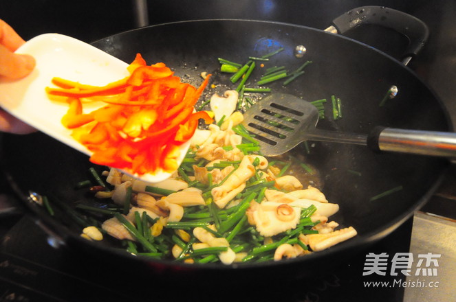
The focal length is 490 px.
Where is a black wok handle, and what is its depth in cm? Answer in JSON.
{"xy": [386, 21], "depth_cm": 42.5}
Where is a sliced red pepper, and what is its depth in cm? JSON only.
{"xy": [135, 118], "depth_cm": 30.3}
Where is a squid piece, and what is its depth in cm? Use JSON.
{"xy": [327, 238], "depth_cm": 33.7}
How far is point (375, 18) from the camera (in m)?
0.427
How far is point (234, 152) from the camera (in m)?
0.405
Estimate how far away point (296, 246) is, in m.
0.339
